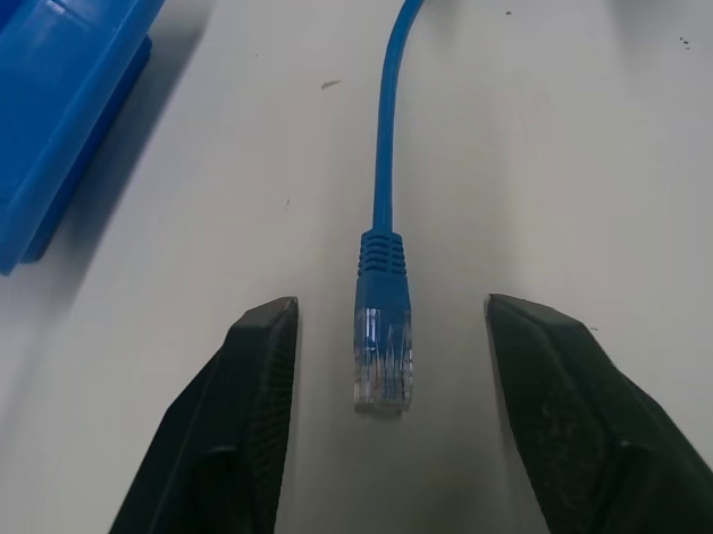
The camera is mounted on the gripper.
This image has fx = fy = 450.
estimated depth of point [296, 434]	9.8 cm
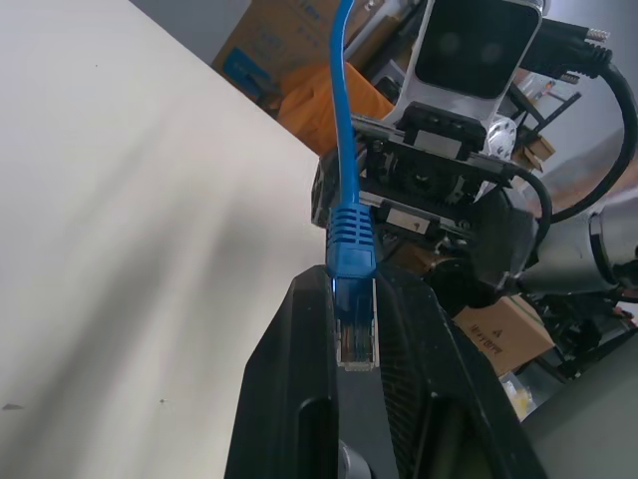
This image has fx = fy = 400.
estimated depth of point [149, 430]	18.9 cm
